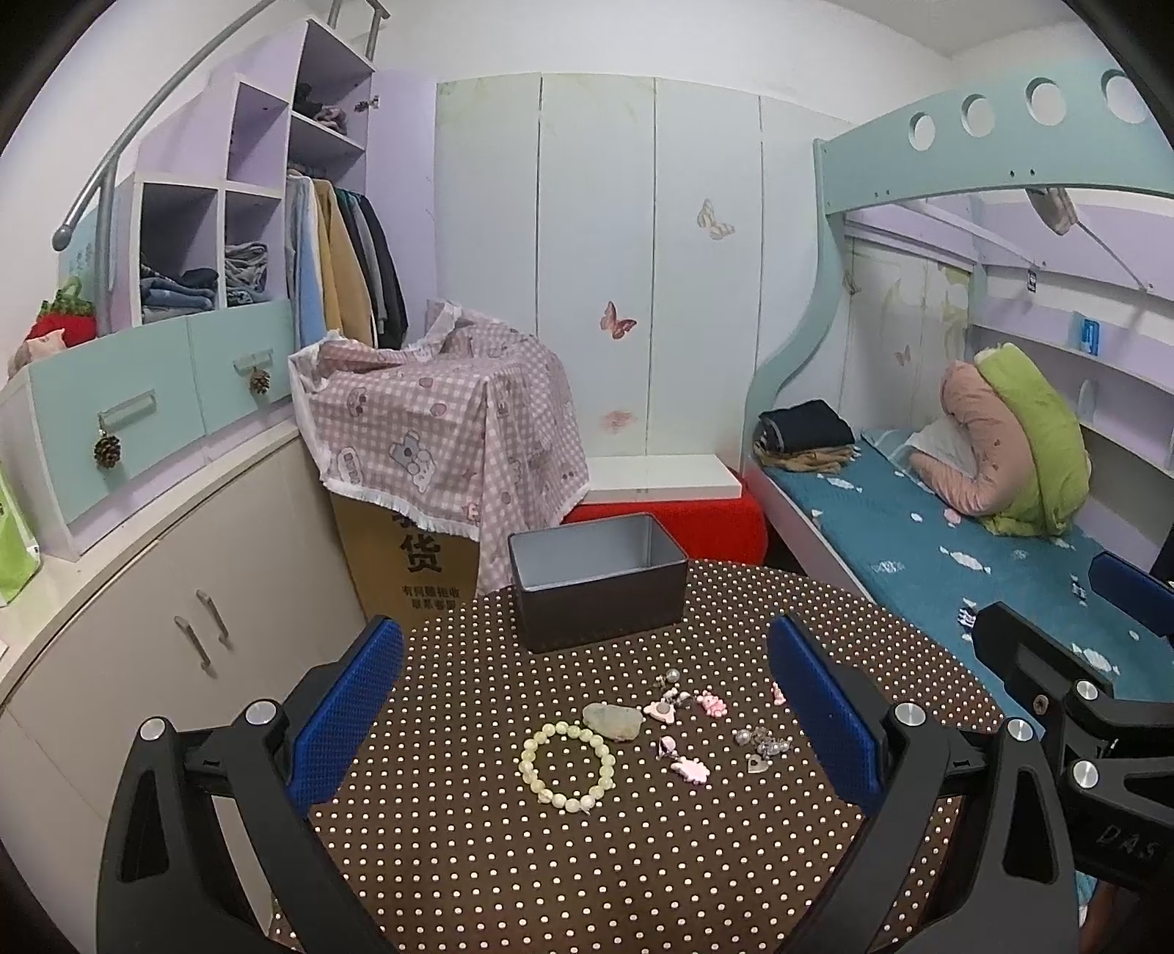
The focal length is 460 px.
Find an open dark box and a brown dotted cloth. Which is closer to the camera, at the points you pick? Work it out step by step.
Open dark box: pixel (599, 580), depth ≈ 35.4 cm
Brown dotted cloth: pixel (514, 867), depth ≈ 19.5 cm
Compare the depths: 19.5 < 35.4
Closer: brown dotted cloth
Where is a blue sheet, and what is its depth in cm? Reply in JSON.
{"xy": [954, 558], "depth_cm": 90.9}
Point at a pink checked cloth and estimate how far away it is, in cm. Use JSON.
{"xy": [441, 434], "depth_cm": 84.6}
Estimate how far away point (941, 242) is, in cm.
127.0
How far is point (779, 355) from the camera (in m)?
1.539
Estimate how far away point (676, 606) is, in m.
0.391
